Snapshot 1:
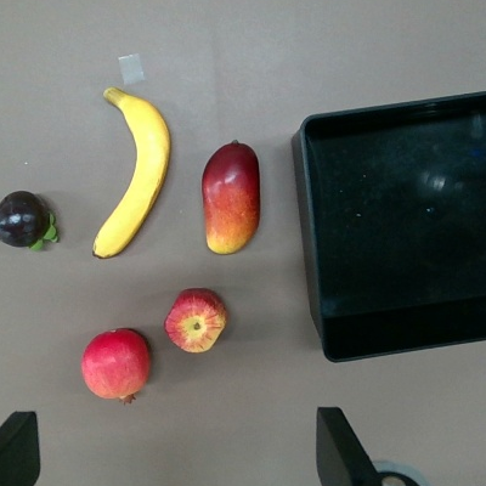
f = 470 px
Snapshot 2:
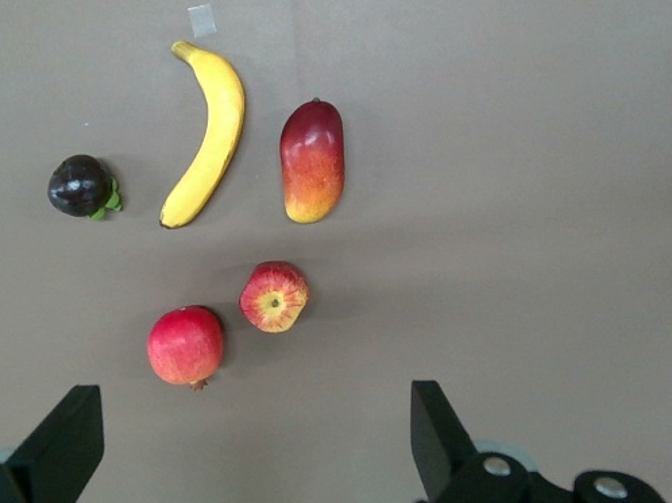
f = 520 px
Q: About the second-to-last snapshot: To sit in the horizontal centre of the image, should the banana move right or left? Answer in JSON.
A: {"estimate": "right"}
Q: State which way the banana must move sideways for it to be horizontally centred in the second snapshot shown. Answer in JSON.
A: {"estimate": "right"}
